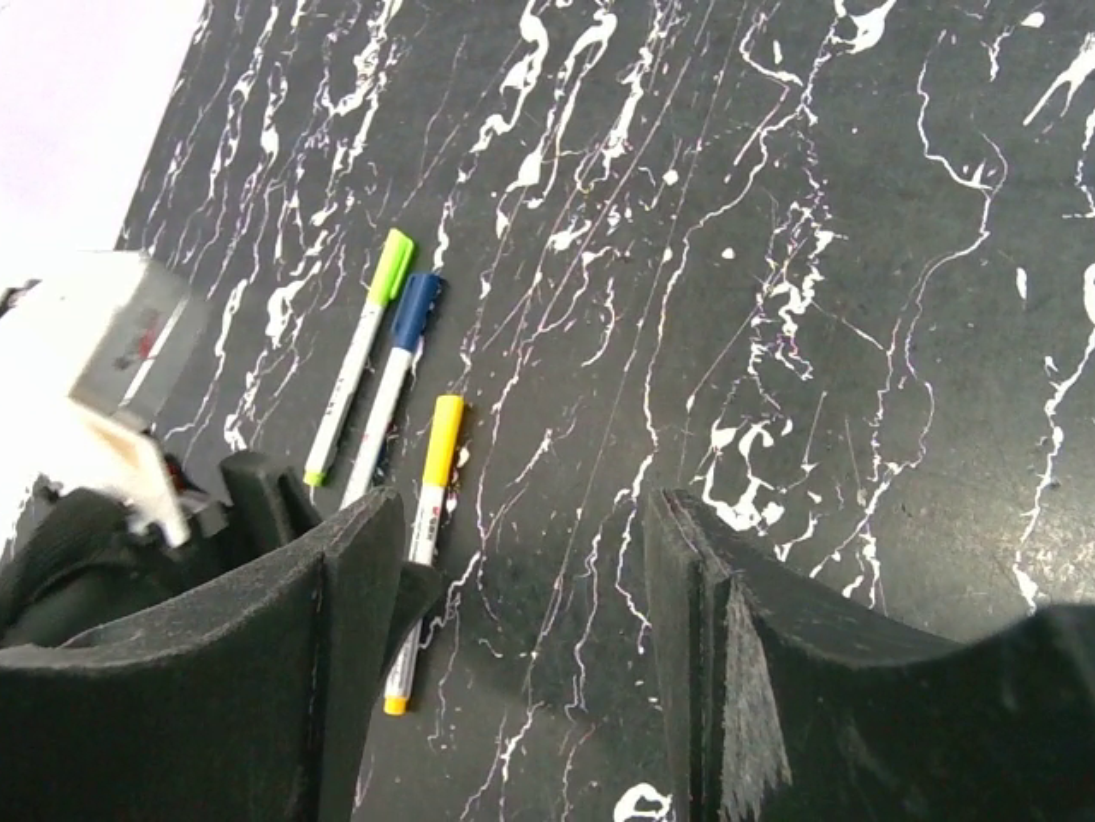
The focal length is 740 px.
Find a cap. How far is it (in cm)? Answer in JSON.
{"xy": [399, 247], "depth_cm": 38.9}
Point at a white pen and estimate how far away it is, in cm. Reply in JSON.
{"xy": [425, 283], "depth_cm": 37.0}
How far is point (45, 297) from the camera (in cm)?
18.2
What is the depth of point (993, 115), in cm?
24.9
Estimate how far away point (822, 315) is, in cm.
26.5
